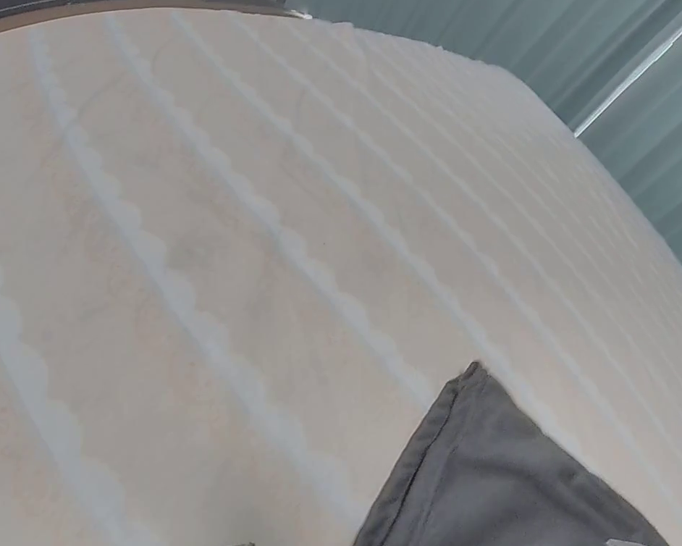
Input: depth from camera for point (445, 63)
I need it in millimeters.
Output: 724 millimeters.
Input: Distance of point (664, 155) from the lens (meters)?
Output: 1.027 meters.
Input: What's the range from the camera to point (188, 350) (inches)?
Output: 6.7 inches.
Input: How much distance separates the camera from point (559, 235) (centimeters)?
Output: 43.5 centimeters.
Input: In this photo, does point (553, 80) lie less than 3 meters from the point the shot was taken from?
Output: Yep.
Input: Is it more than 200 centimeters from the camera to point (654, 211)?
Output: Nope.
